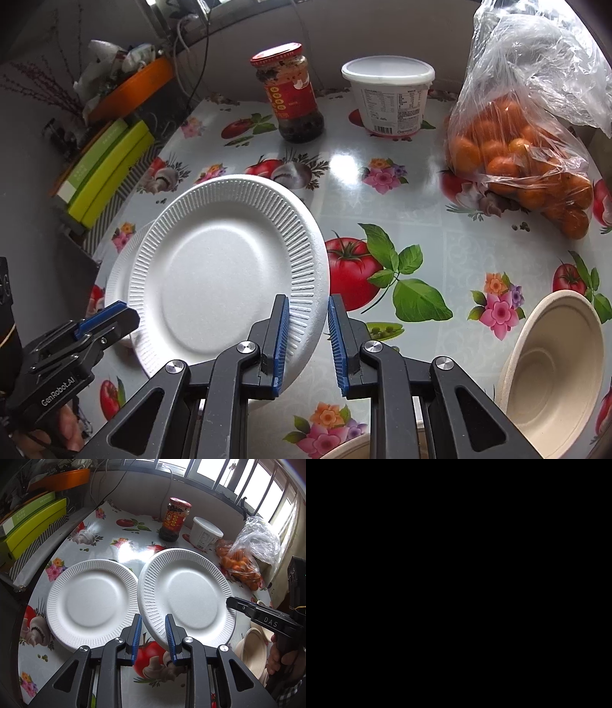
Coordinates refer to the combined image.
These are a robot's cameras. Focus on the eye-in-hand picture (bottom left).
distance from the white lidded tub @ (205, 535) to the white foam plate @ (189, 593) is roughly 10.4 inches
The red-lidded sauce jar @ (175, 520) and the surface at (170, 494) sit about 9.5 inches from each other.
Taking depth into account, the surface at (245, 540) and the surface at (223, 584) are 9.9 inches apart.
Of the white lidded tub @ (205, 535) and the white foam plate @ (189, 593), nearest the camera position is the white foam plate.
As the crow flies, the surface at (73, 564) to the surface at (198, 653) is 10.8 inches.
